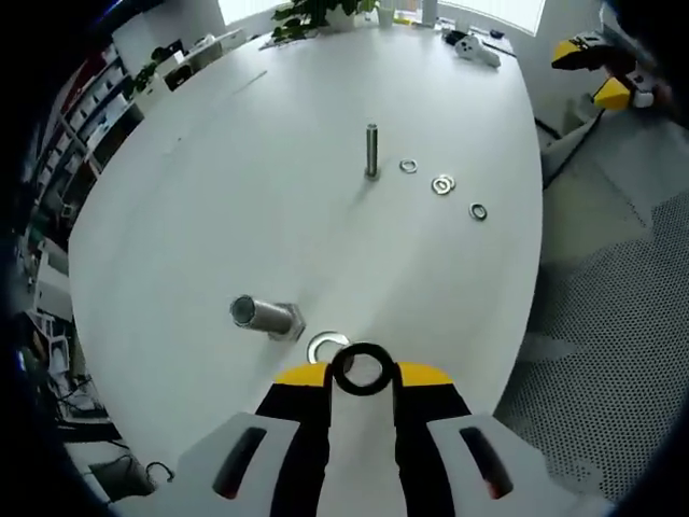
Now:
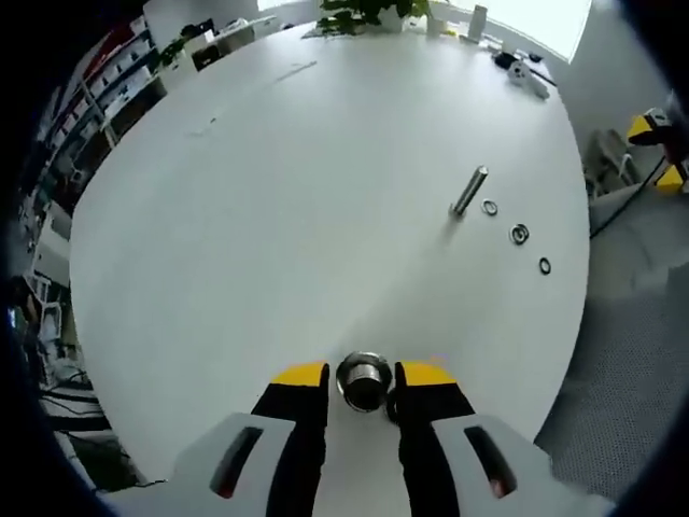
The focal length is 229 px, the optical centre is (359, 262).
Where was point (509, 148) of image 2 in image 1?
[441, 113]
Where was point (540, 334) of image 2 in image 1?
[480, 281]
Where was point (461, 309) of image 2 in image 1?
[375, 259]
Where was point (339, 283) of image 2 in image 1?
[266, 249]
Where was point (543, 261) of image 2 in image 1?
[475, 207]
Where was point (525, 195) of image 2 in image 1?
[455, 151]
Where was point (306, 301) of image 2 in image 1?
[241, 266]
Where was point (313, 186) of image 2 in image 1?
[251, 177]
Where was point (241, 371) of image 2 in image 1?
[196, 332]
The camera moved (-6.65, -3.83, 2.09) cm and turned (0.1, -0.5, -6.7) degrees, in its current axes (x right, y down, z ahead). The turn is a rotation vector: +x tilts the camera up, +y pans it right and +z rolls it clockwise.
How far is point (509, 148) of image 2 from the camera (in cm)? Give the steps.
Same point in image 1: (441, 113)
Lens distortion: too large to triangulate
Depth by eye: about 24.0 cm
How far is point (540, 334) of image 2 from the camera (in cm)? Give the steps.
Same point in image 1: (480, 281)
Lens distortion: too large to triangulate
Depth by eye: about 15.5 cm
